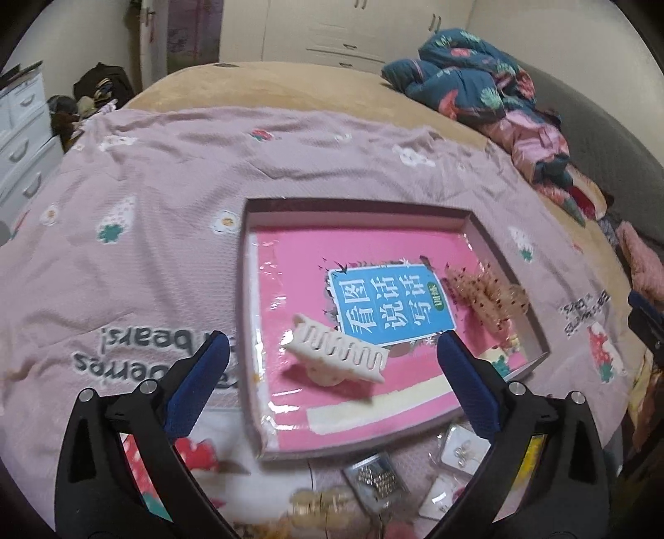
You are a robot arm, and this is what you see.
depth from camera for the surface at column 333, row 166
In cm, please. 35 cm
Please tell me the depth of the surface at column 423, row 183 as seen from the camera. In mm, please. 381 mm
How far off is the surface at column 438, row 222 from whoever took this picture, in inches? 13 in
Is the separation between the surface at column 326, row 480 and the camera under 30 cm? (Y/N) Y
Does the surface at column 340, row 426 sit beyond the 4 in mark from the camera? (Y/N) Y
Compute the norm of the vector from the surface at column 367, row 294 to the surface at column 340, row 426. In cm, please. 12 cm
